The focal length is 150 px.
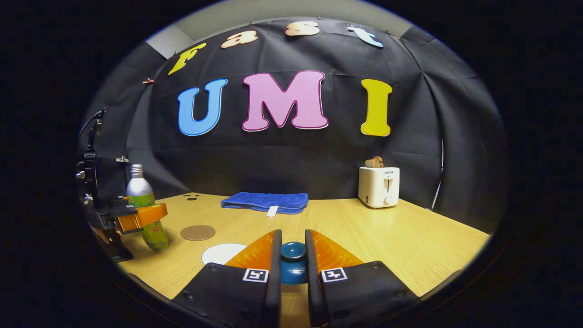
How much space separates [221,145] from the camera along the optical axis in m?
0.649

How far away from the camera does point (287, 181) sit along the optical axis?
68.3 centimetres

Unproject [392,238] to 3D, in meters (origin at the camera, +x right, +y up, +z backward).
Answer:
(0.236, -0.191, -0.244)

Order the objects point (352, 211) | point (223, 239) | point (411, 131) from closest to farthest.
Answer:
point (223, 239) < point (352, 211) < point (411, 131)

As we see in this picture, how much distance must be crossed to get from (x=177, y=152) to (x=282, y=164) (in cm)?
63.7

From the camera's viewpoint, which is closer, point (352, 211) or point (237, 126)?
point (352, 211)

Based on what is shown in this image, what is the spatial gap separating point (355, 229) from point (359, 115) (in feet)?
1.752

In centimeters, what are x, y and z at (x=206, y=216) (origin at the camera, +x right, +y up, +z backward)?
(-30.8, -19.8, -42.7)

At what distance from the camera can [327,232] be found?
0.342 m

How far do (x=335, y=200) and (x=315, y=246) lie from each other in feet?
2.029

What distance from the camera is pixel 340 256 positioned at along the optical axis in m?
0.080

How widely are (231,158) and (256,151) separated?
140mm

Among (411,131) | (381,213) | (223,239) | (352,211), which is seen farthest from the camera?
(411,131)

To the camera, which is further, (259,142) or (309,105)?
(259,142)

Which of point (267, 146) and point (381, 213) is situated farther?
point (267, 146)

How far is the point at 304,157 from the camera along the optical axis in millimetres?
648

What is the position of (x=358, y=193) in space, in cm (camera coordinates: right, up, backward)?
(32.3, -14.5, -64.9)

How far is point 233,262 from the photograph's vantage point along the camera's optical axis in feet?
0.237

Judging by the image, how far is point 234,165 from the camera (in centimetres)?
67.6

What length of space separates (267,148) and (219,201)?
1.235 ft

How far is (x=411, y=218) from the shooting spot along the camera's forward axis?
1.055 feet

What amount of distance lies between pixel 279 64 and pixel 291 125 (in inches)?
14.57

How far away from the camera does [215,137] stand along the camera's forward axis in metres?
0.638
